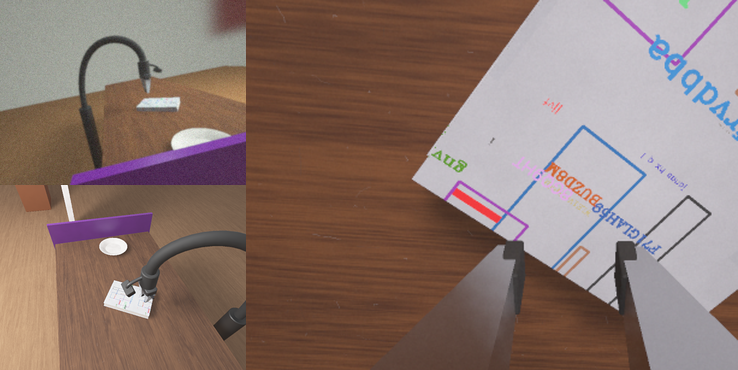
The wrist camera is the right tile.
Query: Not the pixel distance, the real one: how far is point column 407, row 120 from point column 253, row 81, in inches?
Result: Straight line: 2.5 in.
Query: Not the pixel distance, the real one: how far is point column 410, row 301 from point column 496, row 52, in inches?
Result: Straight line: 5.7 in.
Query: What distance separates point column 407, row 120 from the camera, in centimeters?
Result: Depth: 20.6 cm.
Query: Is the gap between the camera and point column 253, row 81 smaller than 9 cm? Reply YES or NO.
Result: NO
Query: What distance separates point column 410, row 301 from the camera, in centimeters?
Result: 25.7 cm, roughly.
